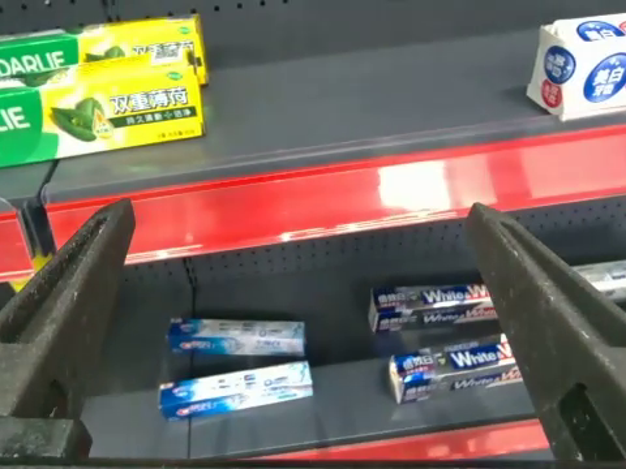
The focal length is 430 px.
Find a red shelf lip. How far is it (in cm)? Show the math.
Pixel: (389, 190)
Opposite edges: (364, 160), (374, 228)
Size in pixels = √((374 − 364)² + (228 − 160)²) = 69 px
Actual size ≈ 4.2 cm
Distance = focal length × actual size ÷ size in pixels = 430 × 4.2 ÷ 69 = 26.2 cm
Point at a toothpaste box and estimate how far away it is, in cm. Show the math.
Pixel: (253, 388)
Opposite edges: (159, 404), (311, 379)
Size in pixels = √((311 − 159)² + (404 − 379)²) = 154 px
Actual size ≈ 21.2 cm
Distance = focal length × actual size ÷ size in pixels = 430 × 21.2 ÷ 154 = 59.2 cm
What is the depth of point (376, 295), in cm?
64.8
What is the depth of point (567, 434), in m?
0.081
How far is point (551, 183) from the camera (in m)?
0.246
